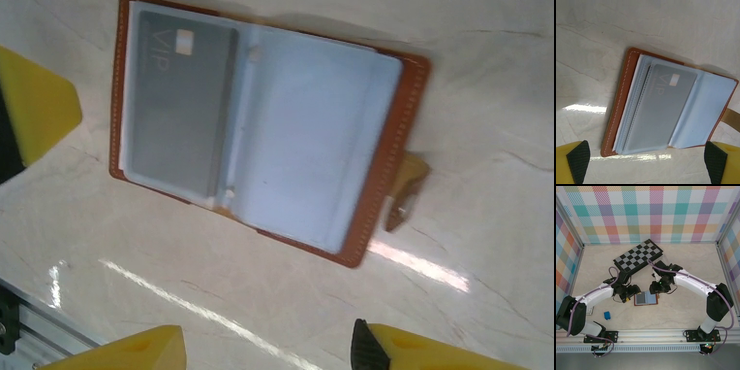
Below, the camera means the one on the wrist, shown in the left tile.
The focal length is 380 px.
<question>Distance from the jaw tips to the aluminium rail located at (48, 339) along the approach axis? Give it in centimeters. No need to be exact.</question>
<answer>approximately 18 centimeters</answer>
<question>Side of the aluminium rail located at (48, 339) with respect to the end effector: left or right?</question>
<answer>left</answer>
